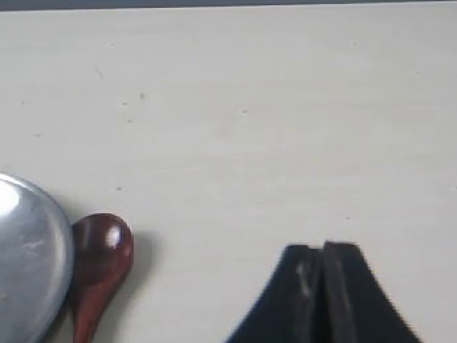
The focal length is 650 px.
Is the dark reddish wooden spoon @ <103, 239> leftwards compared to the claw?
yes
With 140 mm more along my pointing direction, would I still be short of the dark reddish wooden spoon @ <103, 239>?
yes
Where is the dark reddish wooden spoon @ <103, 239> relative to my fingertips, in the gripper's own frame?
left 119 mm / down 117 mm / forward 214 mm
